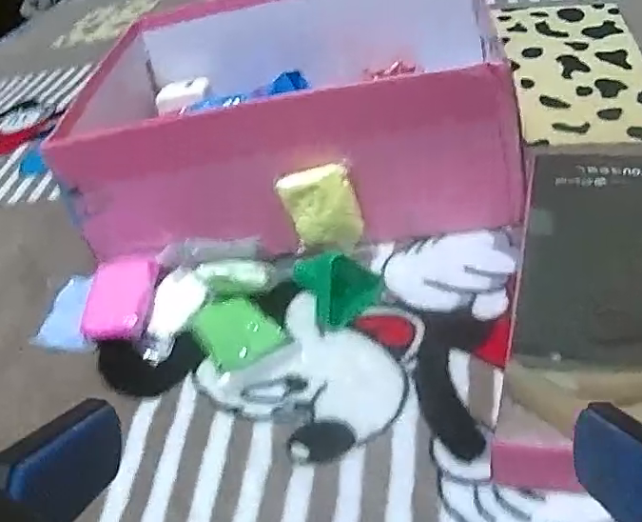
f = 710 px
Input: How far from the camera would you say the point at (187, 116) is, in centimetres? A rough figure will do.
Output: 39
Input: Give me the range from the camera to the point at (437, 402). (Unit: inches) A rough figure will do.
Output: 13
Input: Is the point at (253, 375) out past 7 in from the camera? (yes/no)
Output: yes
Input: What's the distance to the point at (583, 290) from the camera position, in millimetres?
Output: 334
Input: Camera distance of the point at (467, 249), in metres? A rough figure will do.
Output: 0.42
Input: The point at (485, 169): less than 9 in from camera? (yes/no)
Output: no
